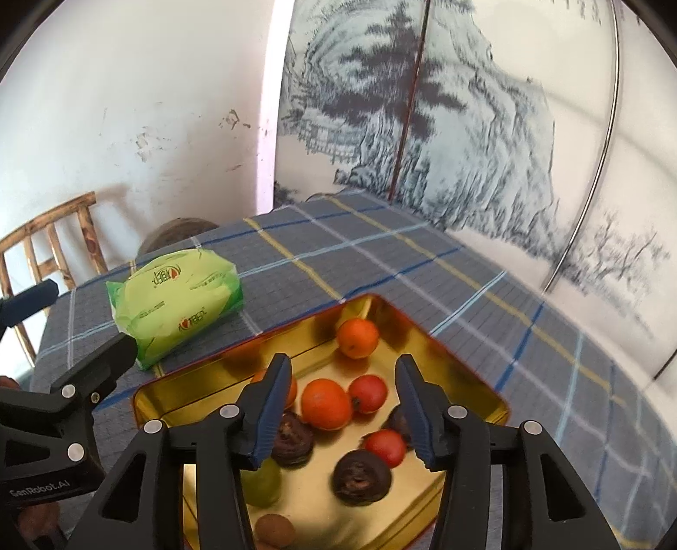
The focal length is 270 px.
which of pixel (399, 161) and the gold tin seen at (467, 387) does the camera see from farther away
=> pixel (399, 161)
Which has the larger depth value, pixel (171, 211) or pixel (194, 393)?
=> pixel (171, 211)
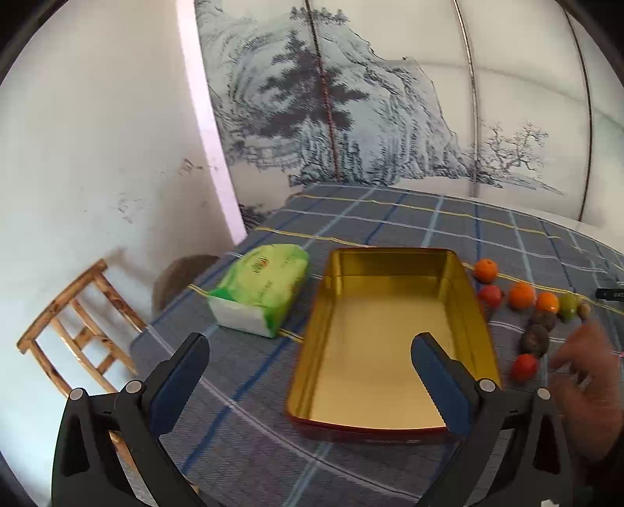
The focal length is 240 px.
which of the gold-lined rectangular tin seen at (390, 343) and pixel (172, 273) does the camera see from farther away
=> pixel (172, 273)
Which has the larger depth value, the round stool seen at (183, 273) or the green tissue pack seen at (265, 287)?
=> round stool
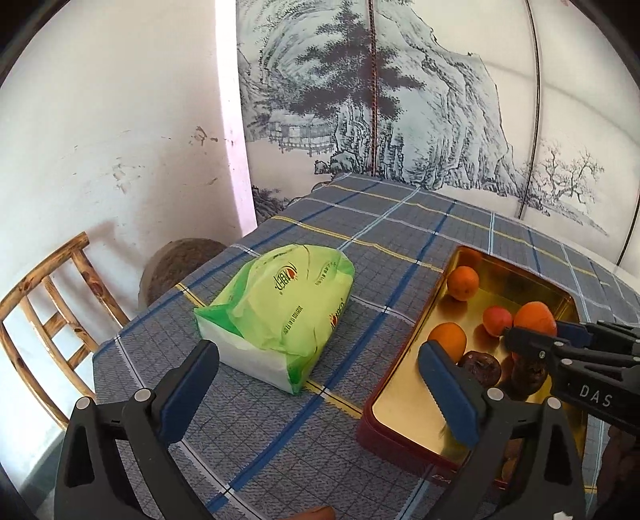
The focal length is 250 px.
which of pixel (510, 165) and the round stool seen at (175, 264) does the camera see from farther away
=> round stool seen at (175, 264)
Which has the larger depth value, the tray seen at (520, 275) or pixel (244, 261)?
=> pixel (244, 261)
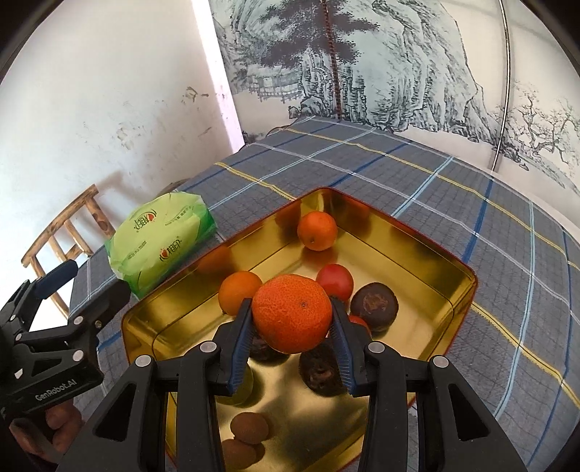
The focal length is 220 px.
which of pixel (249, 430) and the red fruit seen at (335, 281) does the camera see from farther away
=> red fruit seen at (335, 281)
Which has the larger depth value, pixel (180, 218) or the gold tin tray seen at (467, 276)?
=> pixel (180, 218)
